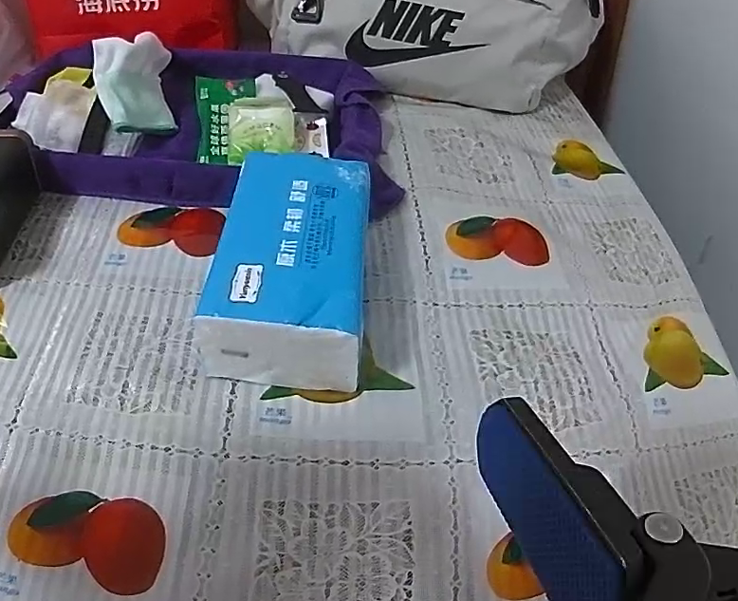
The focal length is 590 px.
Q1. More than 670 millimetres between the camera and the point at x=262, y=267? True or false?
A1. false

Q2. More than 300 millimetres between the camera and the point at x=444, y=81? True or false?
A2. true

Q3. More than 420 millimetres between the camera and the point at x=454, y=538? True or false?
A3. false

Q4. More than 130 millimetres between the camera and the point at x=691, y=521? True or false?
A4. true

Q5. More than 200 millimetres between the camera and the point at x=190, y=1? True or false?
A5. true

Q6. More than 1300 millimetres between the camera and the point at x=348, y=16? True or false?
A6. false

